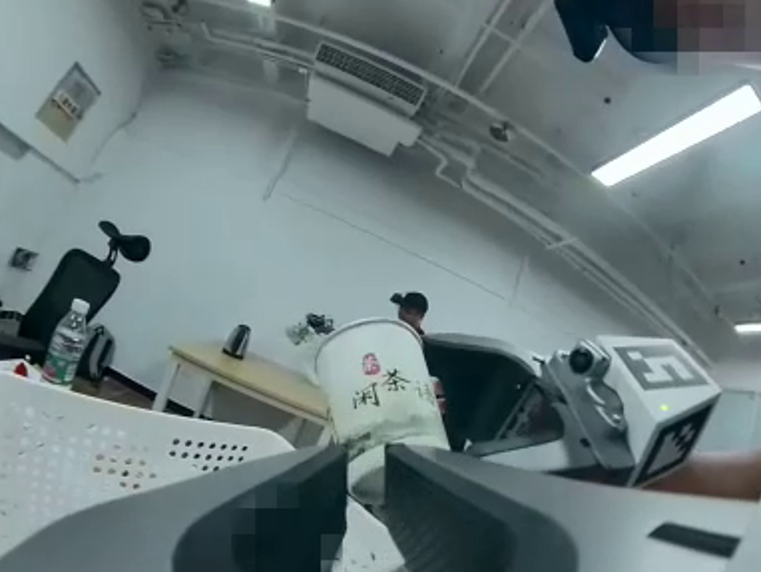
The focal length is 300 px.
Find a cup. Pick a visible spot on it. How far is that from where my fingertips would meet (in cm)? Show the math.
Where the fingertips would meet: at (382, 440), depth ≈ 11.0 cm
Cup: at (371, 367), depth ≈ 15.6 cm
Ahead = object depth − fingertip depth = 15.6 − 11.0 = 4.6 cm
Right of the fingertips ≈ -0.3 cm
Down from the fingertips ≈ -1.9 cm
Straight-line distance = √(ahead² + right² + down²) = √(4.6² + (-0.3)² + (-1.9)²) = 5.0 cm
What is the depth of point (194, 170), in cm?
246.2
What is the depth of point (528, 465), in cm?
12.7
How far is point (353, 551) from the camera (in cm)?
25.2
